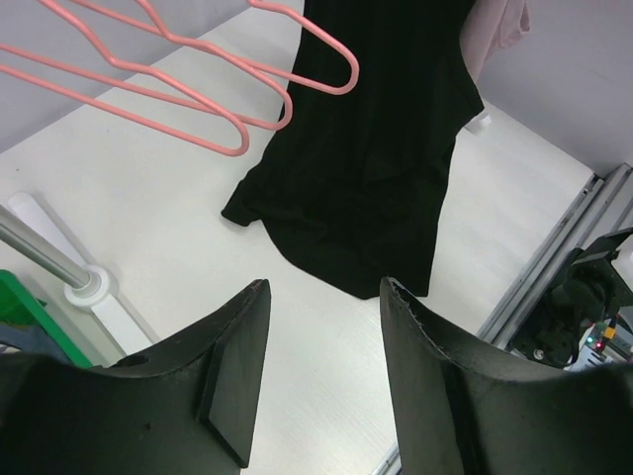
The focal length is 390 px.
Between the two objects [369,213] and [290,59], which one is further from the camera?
[290,59]

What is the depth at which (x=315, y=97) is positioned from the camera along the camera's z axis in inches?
20.95

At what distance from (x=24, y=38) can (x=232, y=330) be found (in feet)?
2.146

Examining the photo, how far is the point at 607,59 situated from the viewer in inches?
22.55

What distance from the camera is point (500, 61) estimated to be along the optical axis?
27.05 inches

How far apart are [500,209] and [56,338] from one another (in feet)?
2.057

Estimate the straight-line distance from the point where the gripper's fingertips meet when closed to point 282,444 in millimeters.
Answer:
378

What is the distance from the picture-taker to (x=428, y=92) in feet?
1.518

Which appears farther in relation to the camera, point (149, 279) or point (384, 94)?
point (149, 279)

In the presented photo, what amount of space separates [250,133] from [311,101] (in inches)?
5.67

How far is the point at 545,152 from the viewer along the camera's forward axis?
2.179 ft

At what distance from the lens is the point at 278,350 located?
1.625 feet

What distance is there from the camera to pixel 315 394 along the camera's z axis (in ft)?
1.564

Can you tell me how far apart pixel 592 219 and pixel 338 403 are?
49.3cm

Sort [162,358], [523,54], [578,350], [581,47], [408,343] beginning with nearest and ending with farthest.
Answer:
[162,358] < [408,343] < [578,350] < [581,47] < [523,54]

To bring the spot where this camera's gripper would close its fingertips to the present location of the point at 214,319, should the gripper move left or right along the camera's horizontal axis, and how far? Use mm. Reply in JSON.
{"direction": "left", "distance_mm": 29}

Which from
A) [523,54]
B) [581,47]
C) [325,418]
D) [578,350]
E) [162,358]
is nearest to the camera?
[162,358]

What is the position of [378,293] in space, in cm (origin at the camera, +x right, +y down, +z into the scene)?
(7.8, 7.6, 53.1)

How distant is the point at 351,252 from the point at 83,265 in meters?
0.360

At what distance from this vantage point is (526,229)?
0.597 meters

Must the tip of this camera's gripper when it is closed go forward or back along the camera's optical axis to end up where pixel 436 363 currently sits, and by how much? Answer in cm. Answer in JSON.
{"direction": "back", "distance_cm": 7.7}

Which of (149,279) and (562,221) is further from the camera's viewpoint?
(562,221)

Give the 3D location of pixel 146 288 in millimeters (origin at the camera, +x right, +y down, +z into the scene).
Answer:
(-236, 68, 519)

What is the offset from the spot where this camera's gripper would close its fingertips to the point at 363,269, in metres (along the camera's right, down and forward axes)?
(0.057, 0.025, 0.392)

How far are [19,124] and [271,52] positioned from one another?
43.3cm

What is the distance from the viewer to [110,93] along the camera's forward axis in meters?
0.657

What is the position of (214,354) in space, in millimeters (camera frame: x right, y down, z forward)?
(-22, 24, 79)
